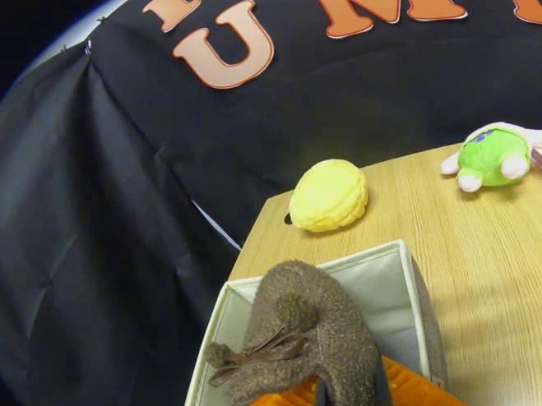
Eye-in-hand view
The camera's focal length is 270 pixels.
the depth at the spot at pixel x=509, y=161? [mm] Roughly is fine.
266 millimeters.
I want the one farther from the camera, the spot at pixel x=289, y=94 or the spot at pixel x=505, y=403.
The spot at pixel x=289, y=94.
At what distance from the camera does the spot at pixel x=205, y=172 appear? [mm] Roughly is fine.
904 millimeters.
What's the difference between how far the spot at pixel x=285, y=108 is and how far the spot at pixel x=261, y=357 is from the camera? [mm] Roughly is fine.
571 millimeters.
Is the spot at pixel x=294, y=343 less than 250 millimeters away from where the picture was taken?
Yes.
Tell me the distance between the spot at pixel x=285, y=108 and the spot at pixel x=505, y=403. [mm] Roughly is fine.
793 millimeters.
